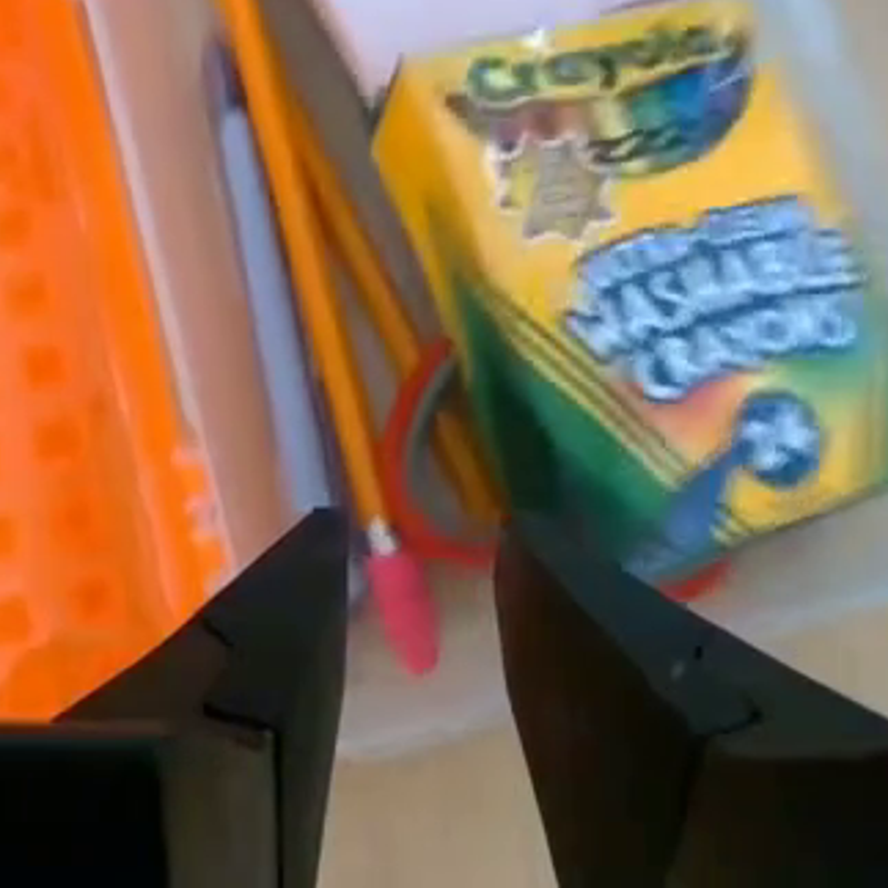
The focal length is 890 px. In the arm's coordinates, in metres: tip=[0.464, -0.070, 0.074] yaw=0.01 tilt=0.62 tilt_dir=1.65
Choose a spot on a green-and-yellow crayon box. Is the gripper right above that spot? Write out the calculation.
Green-and-yellow crayon box: at (666, 284)
Where the gripper would land: (413, 592)
Offset right in the picture ~ 0.039 m
Offset up in the picture ~ 0.045 m
Picture right, in the arm's axes = (cos(yaw), sin(yaw)) = (cos(0.01), sin(0.01)) = (1.000, 0.010)
Picture up, in the arm's axes = (-sin(yaw), cos(yaw)) = (-0.010, 1.000)
Move = offset right * picture right + offset up * picture up = 0.039 * (1.000, 0.010) + 0.045 * (-0.010, 1.000) = (0.039, 0.045) m
Goal = tip + move = (0.464, -0.070) + (0.039, 0.045) = (0.503, -0.025) m
Length of the move = sqrt(0.039**2 + 0.045**2) = 0.060 m
Lined up (within 0.02 m)? 0.060 >= 0.02, so no
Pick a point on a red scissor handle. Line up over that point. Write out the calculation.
Red scissor handle: at (419, 449)
Where the gripper would land: (413, 592)
Offset right in the picture ~ 0.001 m
Offset up in the picture ~ 0.026 m
Picture right, in the arm's axes = (cos(yaw), sin(yaw)) = (cos(0.01), sin(0.01)) = (1.000, 0.010)
Picture up, in the arm's axes = (-sin(yaw), cos(yaw)) = (-0.010, 1.000)
Move = offset right * picture right + offset up * picture up = 0.001 * (1.000, 0.010) + 0.026 * (-0.010, 1.000) = (0.001, 0.026) m
Goal = tip + move = (0.464, -0.070) + (0.001, 0.026) = (0.465, -0.044) m
Length of the move = sqrt(0.001**2 + 0.026**2) = 0.026 m
Lined up before moving (within 0.02 m)? 0.026 >= 0.02, so no
